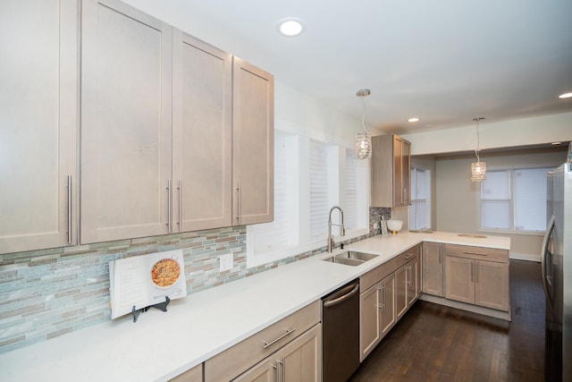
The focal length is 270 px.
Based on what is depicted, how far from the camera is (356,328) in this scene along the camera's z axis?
2.17 metres

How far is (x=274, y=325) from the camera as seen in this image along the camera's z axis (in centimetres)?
145

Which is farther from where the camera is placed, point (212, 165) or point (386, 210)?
point (386, 210)

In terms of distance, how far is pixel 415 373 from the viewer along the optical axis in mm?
2312

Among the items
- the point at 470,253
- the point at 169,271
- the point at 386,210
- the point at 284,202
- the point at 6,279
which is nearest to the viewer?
the point at 6,279

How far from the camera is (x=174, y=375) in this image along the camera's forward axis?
39.6 inches

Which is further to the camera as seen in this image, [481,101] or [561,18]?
[481,101]

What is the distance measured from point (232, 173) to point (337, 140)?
195cm

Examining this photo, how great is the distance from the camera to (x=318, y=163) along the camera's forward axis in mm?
3139

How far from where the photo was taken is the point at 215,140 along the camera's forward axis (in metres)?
1.49

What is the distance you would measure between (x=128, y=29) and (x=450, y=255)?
4038 millimetres

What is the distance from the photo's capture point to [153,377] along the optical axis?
95 centimetres

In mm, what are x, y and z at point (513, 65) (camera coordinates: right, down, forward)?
(1848, -1016, 2184)

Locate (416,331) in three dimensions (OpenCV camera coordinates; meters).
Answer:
(1.46, 1.57, 3.01)

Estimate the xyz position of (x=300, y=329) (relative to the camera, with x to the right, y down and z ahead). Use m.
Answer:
(0.09, 0.84, 1.62)

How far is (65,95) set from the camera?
98 centimetres

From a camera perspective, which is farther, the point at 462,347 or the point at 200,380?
the point at 462,347

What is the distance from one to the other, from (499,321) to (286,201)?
9.84 feet

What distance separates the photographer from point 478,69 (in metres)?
2.25

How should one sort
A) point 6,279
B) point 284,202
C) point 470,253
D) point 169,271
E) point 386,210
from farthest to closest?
point 386,210 → point 470,253 → point 284,202 → point 169,271 → point 6,279

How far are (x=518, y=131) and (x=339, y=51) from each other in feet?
10.8

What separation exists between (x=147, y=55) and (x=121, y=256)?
3.32 ft

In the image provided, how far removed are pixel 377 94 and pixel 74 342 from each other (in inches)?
118
